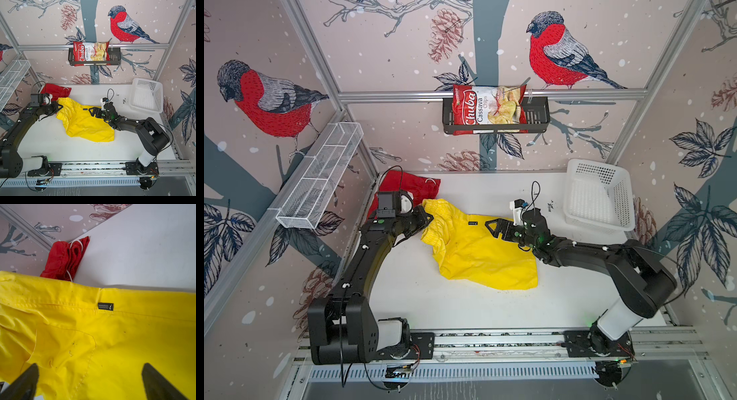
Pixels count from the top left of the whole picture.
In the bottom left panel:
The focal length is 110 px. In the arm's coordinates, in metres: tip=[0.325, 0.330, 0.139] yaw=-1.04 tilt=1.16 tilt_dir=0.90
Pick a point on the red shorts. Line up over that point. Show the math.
Red shorts: pixel (64, 258)
Going straight down, the gripper lands at: (139, 373)
Error right in the image ≈ -0.181 m
Error up in the image ≈ 0.357 m
Image right, in the arm's axes = (cos(yaw), sin(yaw)) = (cos(-1.04), sin(-1.04)) = (0.506, -0.862)
Image up, in the arm's axes = (-sin(yaw), cos(yaw)) = (0.862, 0.506)
Move = error right * image right + error up * image up = -0.181 * (0.506, -0.862) + 0.357 * (0.862, 0.506) = (0.216, 0.337) m
Goal = tip + move = (0.325, 0.330) + (0.216, 0.337) = (0.541, 0.667) m
Length of the move = sqrt(0.216^2 + 0.337^2) = 0.400 m
Lined up before moving (within 0.02 m)? 0.400 >= 0.02, so no
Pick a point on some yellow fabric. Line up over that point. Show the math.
Yellow fabric: pixel (122, 335)
Going straight down, the gripper lands at: (139, 373)
Error right in the image ≈ -0.015 m
Error up in the image ≈ 0.055 m
Image right, in the arm's axes = (cos(yaw), sin(yaw)) = (cos(-1.04), sin(-1.04)) = (0.506, -0.862)
Image up, in the arm's axes = (-sin(yaw), cos(yaw)) = (0.862, 0.506)
Move = error right * image right + error up * image up = -0.015 * (0.506, -0.862) + 0.055 * (0.862, 0.506) = (0.040, 0.041) m
Goal = tip + move = (0.325, 0.330) + (0.040, 0.041) = (0.365, 0.371) m
Length of the move = sqrt(0.040^2 + 0.041^2) = 0.057 m
Lined up before moving (within 0.02 m)? 0.057 >= 0.02, so no
